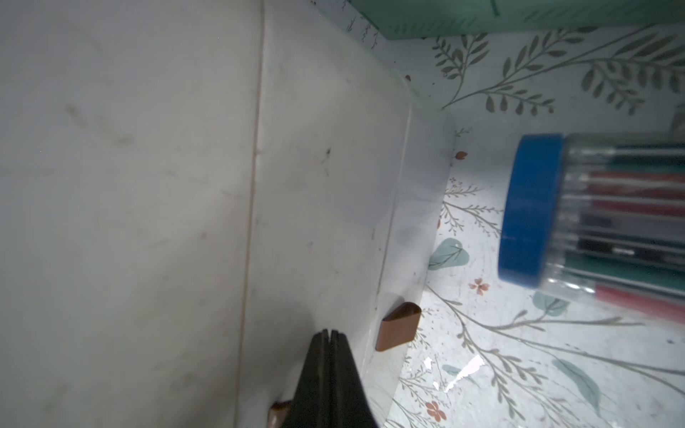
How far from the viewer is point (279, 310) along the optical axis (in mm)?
76

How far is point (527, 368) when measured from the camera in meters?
0.146

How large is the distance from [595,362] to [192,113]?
8.19 inches

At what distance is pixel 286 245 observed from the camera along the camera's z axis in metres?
0.072

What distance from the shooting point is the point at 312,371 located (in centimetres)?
7.2

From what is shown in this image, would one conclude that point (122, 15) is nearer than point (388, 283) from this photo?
Yes

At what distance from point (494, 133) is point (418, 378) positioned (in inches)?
7.08

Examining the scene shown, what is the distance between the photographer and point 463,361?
0.558 ft

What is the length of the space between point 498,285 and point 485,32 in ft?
0.490

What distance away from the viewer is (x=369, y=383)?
15.0 centimetres

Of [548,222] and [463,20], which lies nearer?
[548,222]

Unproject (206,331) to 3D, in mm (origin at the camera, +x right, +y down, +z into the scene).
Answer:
(-31, 28, 59)

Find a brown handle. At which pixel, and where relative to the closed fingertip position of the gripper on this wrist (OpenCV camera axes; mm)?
[396,325], offset (38, 15, 51)

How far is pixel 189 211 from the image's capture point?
0.165ft

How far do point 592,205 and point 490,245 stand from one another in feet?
0.232

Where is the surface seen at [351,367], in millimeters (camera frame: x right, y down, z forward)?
(6, 45, 74)

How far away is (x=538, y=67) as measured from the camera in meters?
0.135

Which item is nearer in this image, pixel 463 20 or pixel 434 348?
pixel 463 20
